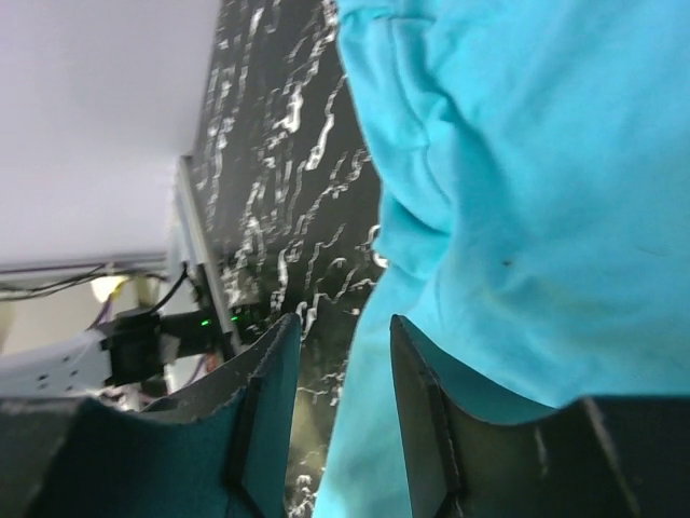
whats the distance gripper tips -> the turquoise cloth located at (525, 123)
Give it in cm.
Something like 9.9 cm.

